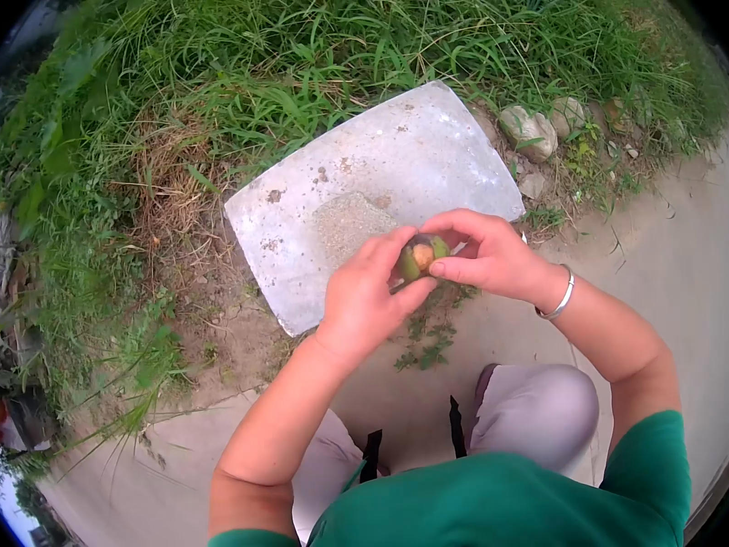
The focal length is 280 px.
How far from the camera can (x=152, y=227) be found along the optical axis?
646mm

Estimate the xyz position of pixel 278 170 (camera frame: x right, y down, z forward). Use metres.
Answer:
(-0.135, -0.164, 0.407)

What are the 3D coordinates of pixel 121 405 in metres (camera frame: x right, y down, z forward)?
(-1.065, 0.574, 0.766)

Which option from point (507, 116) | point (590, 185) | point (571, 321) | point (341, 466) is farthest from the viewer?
point (590, 185)

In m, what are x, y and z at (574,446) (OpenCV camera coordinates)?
(0.246, 0.199, 0.209)

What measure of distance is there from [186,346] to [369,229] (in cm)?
65.7

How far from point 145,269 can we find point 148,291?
0.100 metres

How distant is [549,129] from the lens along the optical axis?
0.466m

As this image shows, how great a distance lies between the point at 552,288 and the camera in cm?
20.9

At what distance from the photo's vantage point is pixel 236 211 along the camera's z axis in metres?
0.422

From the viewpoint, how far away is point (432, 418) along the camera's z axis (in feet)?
1.918

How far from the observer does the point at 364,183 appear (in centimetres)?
39.0

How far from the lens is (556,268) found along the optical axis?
210 millimetres

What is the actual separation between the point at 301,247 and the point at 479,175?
28.3 centimetres

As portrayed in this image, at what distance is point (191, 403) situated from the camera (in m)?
0.683

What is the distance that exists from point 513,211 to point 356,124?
268mm

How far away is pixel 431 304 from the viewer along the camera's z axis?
22.55 inches

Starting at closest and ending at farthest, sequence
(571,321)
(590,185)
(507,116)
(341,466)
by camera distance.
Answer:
(571,321), (341,466), (507,116), (590,185)

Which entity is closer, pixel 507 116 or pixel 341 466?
pixel 341 466

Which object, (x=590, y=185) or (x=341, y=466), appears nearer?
(x=341, y=466)

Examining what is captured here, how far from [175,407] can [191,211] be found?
2.089ft

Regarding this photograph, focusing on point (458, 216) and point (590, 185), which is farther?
point (590, 185)

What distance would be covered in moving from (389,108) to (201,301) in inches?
25.44
